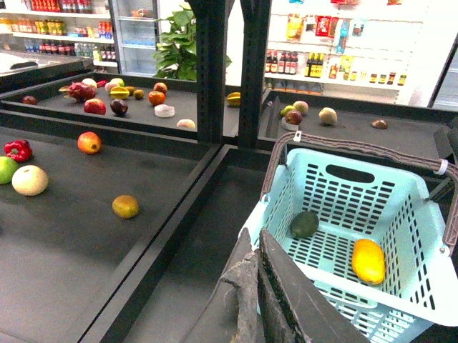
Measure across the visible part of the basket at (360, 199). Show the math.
Actual size ≈ 30.0 cm
Opposite edges: (247, 220), (450, 258)
Size in pixels = √((450 − 247)² + (258 − 220)²) = 207 px
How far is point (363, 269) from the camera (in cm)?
56.8
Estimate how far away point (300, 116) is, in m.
1.347
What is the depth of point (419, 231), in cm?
49.3
